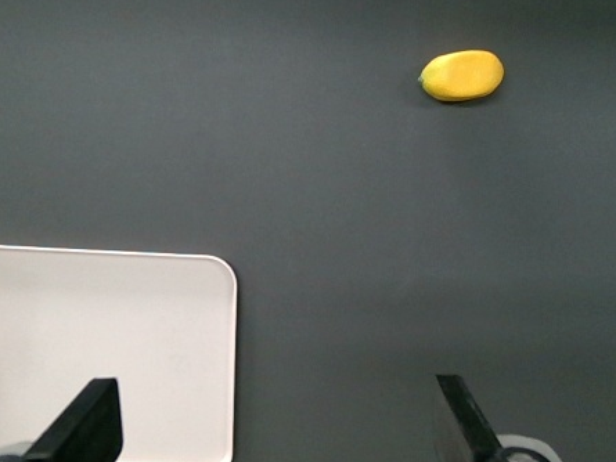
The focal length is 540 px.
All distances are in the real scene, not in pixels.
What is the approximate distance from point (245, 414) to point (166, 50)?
415 mm

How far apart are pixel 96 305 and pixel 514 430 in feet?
1.61

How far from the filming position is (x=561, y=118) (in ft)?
1.85

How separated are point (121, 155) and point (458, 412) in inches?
21.34

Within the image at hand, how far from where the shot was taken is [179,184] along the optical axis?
596mm

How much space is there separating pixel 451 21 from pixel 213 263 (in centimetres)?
36.6

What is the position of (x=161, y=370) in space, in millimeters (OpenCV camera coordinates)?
(-166, 157, 617)

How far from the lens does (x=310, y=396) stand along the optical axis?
24.23 inches

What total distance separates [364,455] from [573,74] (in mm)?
477

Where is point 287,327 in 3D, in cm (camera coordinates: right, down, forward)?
(-2.3, 10.7, 60.6)

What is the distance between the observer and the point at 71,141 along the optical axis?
1.946 feet

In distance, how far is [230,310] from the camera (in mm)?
600

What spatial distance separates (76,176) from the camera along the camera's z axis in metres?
0.60

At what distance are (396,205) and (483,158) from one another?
0.347 ft

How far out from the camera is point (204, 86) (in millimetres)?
582

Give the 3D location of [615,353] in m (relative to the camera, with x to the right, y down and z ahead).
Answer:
(0.335, 0.133, 0.586)

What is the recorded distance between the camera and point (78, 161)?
0.60 m

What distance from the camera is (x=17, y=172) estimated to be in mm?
600
